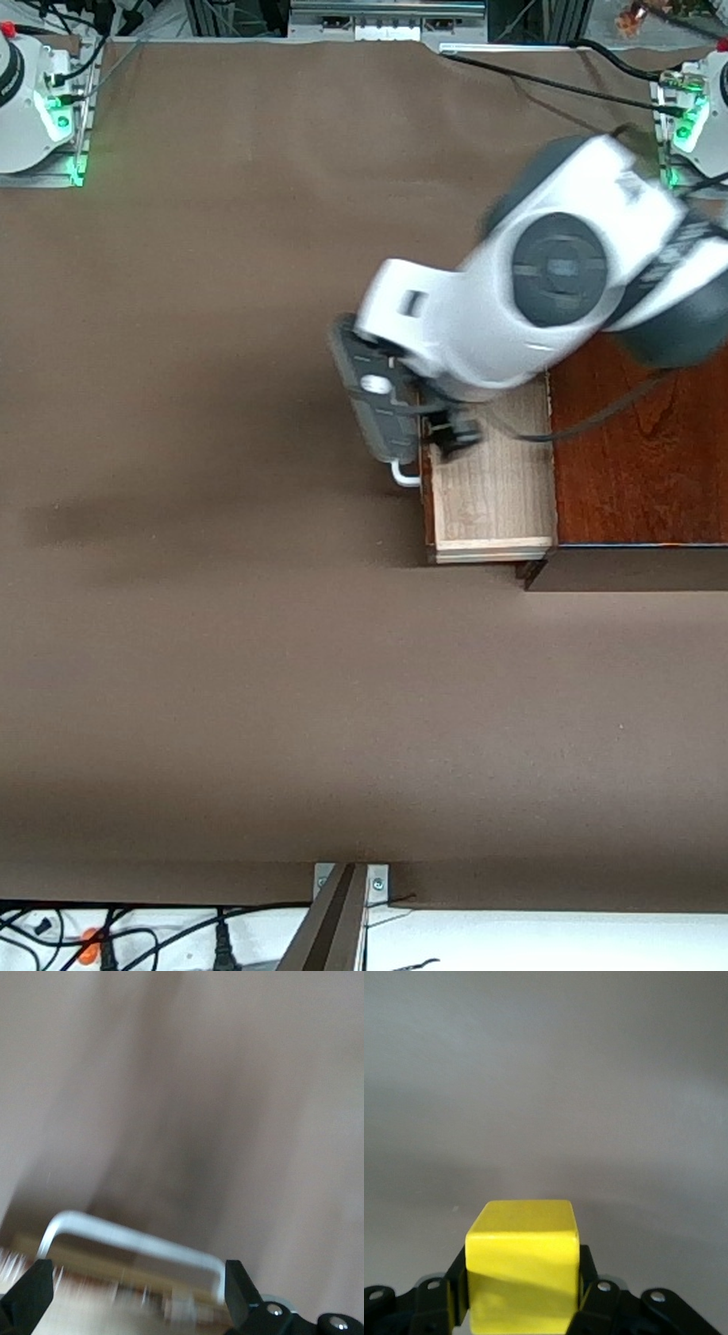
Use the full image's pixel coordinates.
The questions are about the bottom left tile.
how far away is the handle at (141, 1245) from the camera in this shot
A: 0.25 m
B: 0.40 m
B

